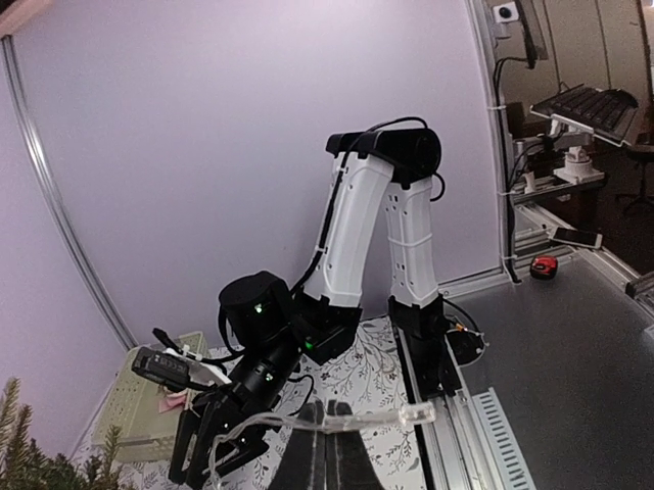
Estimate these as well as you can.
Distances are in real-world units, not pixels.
> What's the spatial distance between point (371, 47) and point (205, 124)?
35.8cm
> Estimate the camera's range to point (119, 424).
58.0cm
> How far into the scene is point (424, 100), counting from the camera?
62.6cm
> Give me the depth of point (371, 47).
58.6cm
